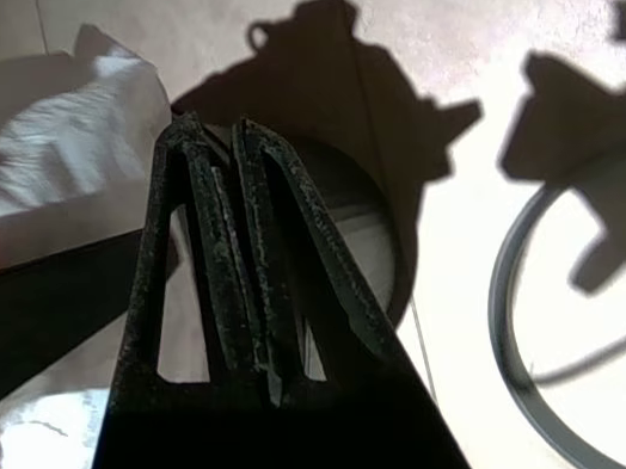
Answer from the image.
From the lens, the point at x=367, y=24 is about 61.2 centimetres away.
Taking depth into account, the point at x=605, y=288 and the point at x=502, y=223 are 7.8 centimetres apart.
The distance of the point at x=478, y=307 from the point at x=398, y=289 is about 6.2 centimetres.
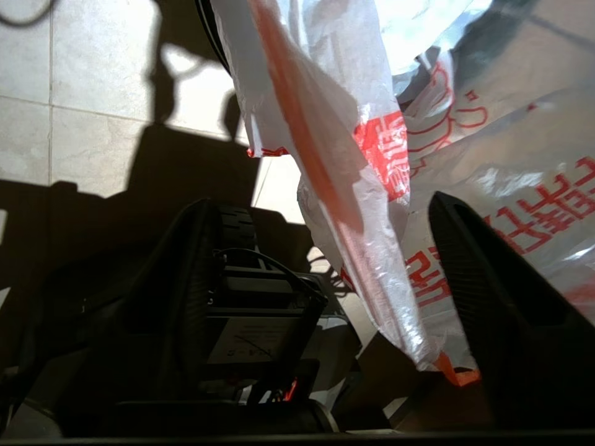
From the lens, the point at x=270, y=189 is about 68.3 centimetres away.
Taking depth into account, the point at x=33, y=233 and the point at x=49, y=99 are 21.1 centimetres apart.
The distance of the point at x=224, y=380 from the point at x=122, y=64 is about 41.0 centimetres.
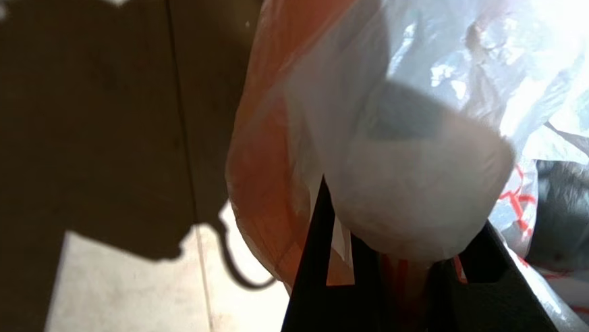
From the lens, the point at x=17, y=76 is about 36.7 centimetres away.
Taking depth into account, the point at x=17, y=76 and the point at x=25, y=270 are 16.4 centimetres apart.
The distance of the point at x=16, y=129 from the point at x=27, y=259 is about 11.2 centimetres.
